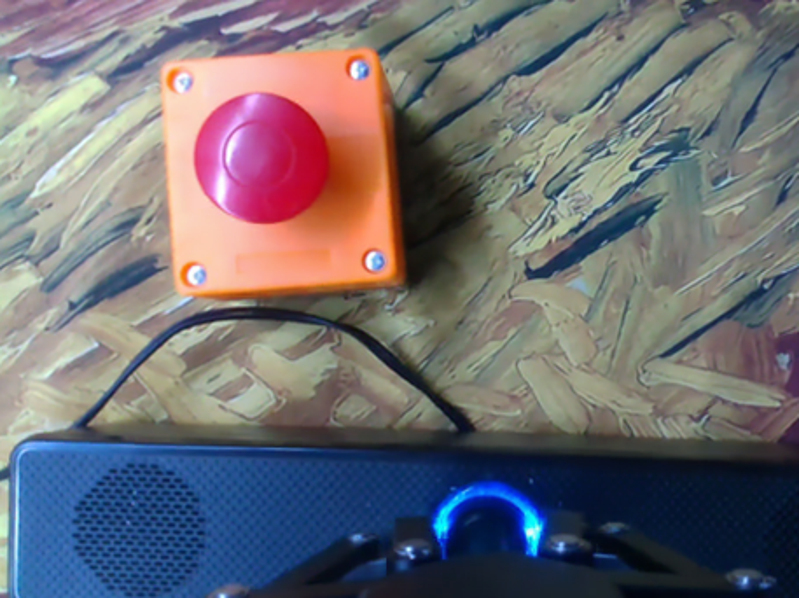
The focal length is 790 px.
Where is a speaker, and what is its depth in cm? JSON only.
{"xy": [151, 514], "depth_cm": 26.5}
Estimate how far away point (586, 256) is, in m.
0.326
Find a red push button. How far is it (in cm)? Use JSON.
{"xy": [280, 166], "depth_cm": 23.8}
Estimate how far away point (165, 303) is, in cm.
32.1
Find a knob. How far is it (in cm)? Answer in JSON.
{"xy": [490, 521], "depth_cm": 26.2}
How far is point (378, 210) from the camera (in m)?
0.262
